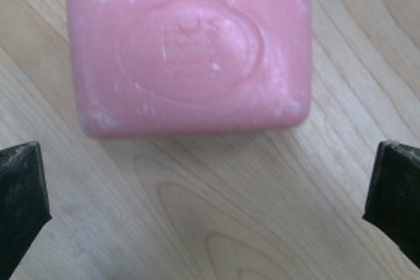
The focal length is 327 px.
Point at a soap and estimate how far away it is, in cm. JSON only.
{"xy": [189, 48], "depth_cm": 8.9}
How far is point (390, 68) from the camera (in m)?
0.12
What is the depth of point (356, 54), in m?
0.12
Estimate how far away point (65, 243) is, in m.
0.14
